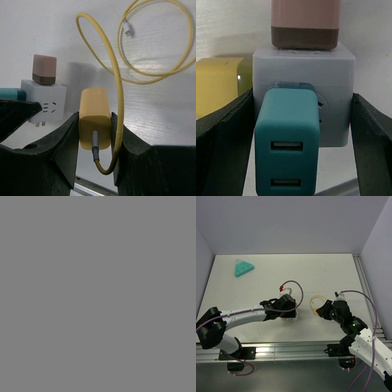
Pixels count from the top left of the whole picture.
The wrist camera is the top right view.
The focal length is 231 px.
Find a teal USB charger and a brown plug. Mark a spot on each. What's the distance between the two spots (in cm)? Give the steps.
Teal USB charger: at (286, 145), depth ≈ 9.2 cm
Brown plug: at (306, 9), depth ≈ 13.2 cm
Offset in the image plane ≈ 6.5 cm
Depth offset = 13.2 - 9.2 = 4.0 cm
Total distance = sqrt(offset in the image plane^2 + depth offset^2) = sqrt(6.5^2 + 4.0^2) = 7.6 cm
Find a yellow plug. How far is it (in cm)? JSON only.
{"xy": [215, 85], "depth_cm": 15.0}
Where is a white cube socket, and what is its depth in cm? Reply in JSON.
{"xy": [303, 74], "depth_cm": 12.8}
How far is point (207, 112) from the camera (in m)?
0.15
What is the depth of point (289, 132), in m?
0.09
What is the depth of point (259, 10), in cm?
19.0
